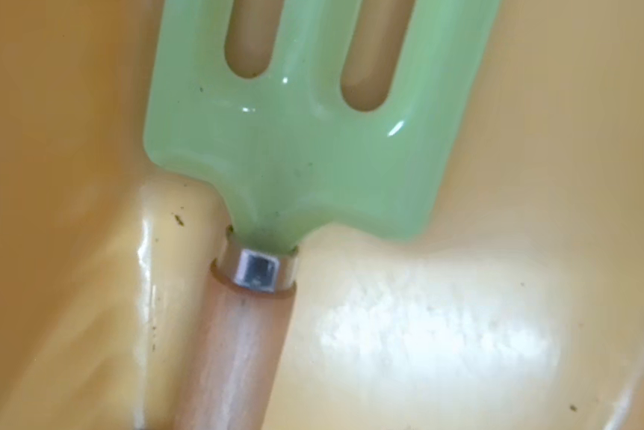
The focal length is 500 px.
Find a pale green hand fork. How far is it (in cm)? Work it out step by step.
Pixel: (308, 163)
Endpoints: (144, 132), (436, 190)
Apparent size = sqrt((436 - 144)**2 + (190 - 132)**2) = 298 px
Physical size ~ 7.2 cm
Distance from the camera = focal length * physical size / apparent size = 500 * 7.2 / 298 = 12.1 cm
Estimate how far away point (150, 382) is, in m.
0.16
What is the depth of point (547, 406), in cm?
13.2
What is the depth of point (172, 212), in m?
0.14
